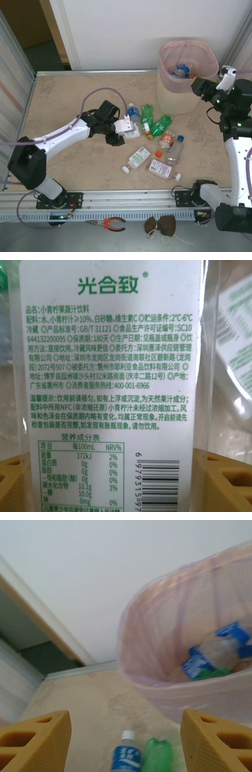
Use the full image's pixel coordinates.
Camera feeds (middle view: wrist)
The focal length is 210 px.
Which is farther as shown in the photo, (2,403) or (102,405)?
(2,403)

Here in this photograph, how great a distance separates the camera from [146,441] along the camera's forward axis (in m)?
0.064

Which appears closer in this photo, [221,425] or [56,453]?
[56,453]

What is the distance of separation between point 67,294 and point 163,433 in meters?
0.051

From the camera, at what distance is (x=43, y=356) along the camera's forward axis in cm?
6.1

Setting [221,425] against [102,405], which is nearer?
[102,405]

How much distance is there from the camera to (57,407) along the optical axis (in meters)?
0.063

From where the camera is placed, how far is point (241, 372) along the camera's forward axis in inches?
5.88

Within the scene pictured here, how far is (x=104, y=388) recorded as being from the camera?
6.2 cm

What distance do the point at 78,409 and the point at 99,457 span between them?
0.054 ft

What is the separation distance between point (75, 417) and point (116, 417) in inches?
0.51

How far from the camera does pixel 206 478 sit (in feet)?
0.241

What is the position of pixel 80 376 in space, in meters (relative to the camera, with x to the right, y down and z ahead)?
(-0.014, -0.003, 0.062)

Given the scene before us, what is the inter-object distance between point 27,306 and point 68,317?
13mm

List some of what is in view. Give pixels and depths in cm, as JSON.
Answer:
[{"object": "white label", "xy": [111, 365], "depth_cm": 6.1}]

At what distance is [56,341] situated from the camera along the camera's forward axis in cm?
6.0

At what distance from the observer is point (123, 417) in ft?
0.206

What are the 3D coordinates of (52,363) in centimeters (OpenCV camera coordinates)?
(-2.3, -0.7, 6.1)
